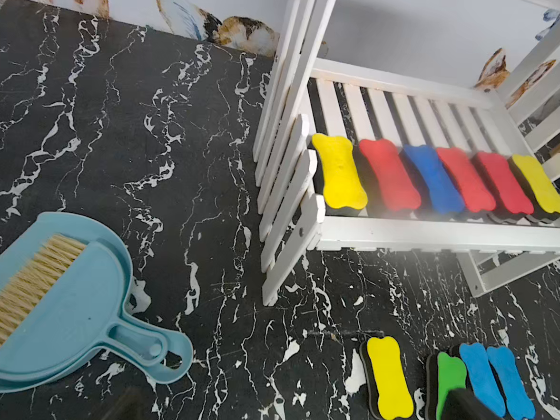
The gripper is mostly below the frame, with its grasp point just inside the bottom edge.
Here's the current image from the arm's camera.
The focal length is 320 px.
the light blue dustpan @ (80, 321) left-right offset from the fingertips: 7 inches left
end effector approach distance the yellow eraser @ (344, 192): 7 inches
jaw tips to the light blue dustpan @ (80, 321) forward along the gripper's axis: 6 inches
